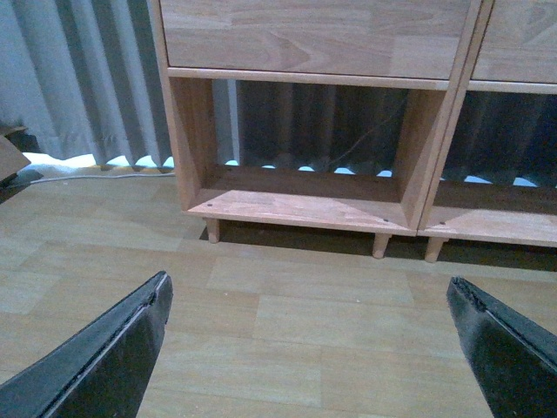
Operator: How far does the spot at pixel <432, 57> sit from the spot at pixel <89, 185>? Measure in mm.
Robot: around 1090 millimetres
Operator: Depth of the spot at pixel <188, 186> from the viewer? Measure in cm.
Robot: around 90.7 centimetres
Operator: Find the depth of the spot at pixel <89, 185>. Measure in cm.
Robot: around 117.5 centimetres
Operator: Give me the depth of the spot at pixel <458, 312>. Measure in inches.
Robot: around 3.9 inches
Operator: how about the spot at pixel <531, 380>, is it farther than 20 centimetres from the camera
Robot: no
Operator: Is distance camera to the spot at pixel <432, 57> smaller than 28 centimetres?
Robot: no
